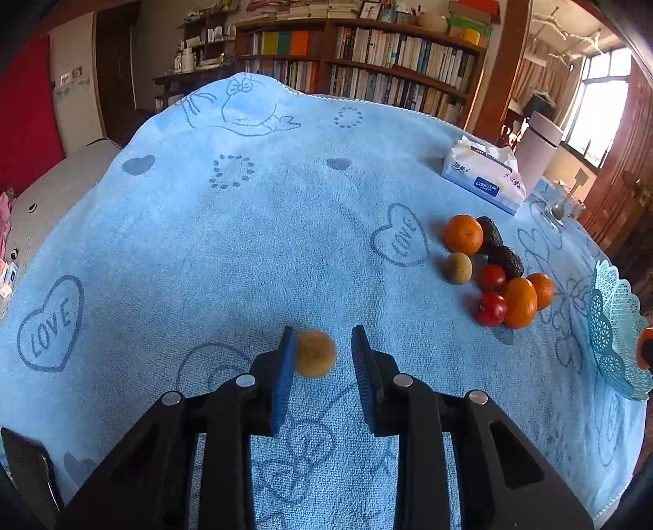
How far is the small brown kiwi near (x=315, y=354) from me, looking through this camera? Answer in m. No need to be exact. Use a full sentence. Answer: Looking through the camera, the small brown kiwi near (x=315, y=354) is about 0.12 meters away.
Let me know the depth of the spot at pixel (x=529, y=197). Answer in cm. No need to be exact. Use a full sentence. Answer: The distance between the lens and the spot at pixel (x=529, y=197) is 34 centimeters.
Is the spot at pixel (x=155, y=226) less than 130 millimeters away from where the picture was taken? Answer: nope
